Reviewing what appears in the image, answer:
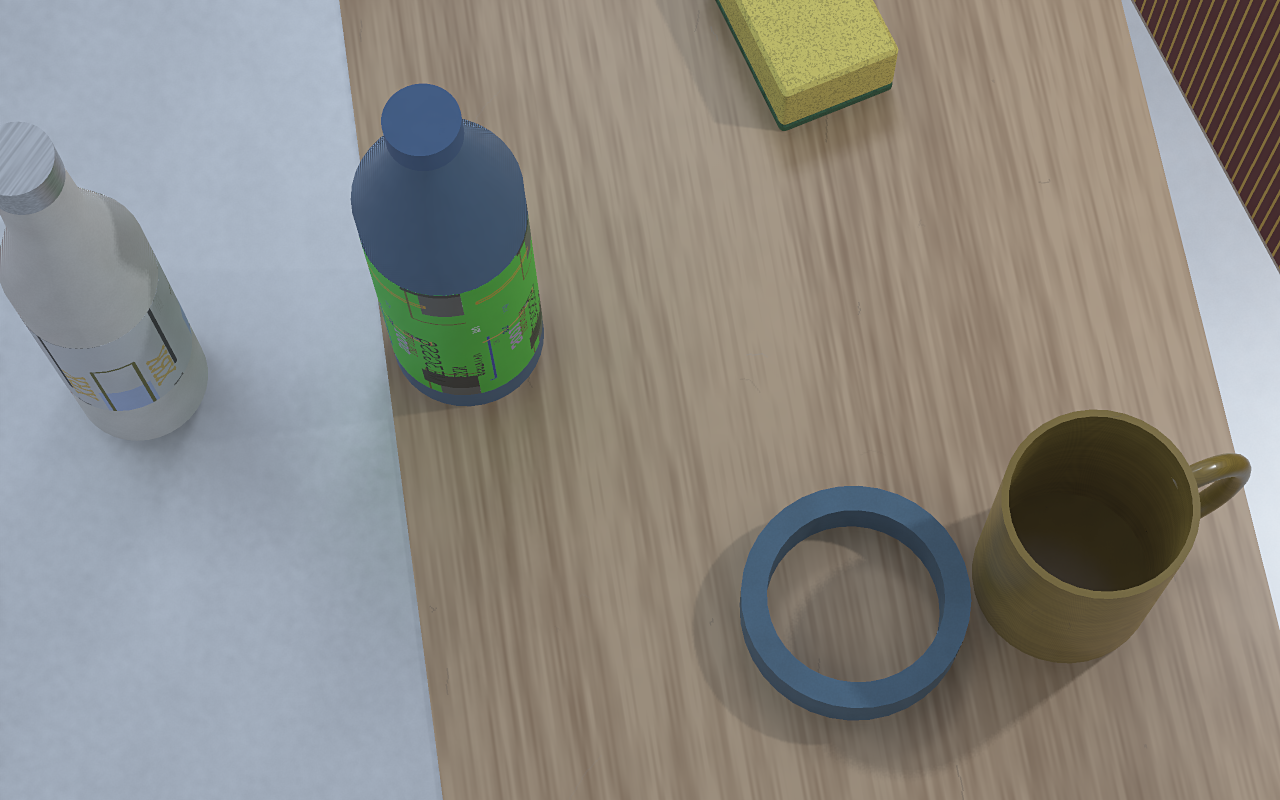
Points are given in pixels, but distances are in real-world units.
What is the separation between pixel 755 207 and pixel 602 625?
211 millimetres

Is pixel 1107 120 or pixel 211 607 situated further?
pixel 1107 120

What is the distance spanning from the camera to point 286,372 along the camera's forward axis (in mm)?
1125

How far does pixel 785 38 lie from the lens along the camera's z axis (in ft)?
3.719

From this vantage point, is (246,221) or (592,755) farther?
(246,221)

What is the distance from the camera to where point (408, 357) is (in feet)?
3.545

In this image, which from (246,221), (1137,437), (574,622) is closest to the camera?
(1137,437)

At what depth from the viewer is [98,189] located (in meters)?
1.158

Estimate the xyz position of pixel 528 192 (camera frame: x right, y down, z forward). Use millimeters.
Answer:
(-52, -96, 1152)

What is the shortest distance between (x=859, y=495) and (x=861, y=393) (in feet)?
0.200

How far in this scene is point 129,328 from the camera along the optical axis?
1.008m

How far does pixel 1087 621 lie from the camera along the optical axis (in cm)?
100.6

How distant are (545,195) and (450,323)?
0.488ft

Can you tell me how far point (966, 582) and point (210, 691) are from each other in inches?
12.98

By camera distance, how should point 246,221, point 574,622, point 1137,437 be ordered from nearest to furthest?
point 1137,437
point 574,622
point 246,221

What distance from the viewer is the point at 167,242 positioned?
3.767ft

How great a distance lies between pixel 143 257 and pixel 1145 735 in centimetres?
46.6

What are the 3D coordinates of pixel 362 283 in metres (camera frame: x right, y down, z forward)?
(-0.128, -0.054, 1.140)

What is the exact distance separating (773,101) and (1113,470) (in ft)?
0.784

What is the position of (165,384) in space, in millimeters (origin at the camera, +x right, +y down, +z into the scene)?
(-205, -7, 1072)

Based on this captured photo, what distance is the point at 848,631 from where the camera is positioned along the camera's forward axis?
3.537ft

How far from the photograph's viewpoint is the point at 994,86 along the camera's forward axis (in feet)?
3.828
